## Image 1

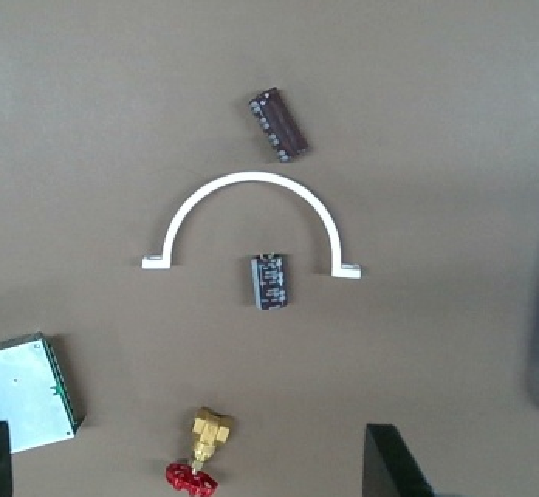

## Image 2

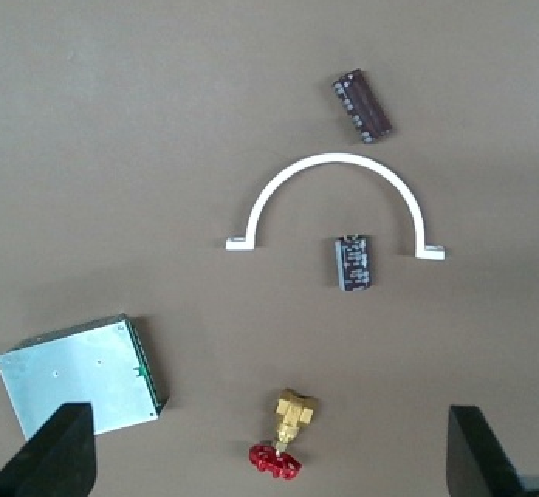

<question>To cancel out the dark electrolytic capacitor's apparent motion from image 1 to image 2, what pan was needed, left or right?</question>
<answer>right</answer>
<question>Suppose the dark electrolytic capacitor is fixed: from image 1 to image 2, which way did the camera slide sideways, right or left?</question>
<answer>left</answer>
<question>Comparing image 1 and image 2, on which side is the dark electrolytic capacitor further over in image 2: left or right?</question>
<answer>right</answer>
